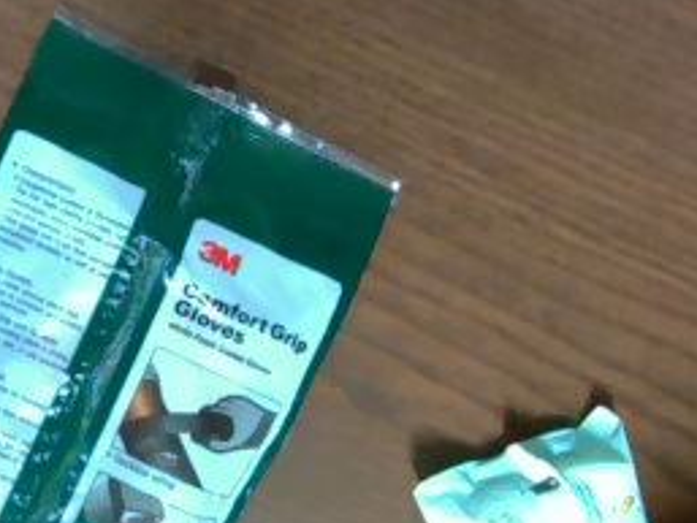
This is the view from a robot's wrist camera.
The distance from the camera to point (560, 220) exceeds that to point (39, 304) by 2.6 in.
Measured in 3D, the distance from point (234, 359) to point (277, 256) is 1.6 in.
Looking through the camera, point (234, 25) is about 12.6 in away.
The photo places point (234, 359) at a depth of 12.0 in.
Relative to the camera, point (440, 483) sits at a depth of 13.0 in.
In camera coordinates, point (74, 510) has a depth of 11.3 in.
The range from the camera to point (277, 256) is 12.4 in.
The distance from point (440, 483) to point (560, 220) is 4.3 in.
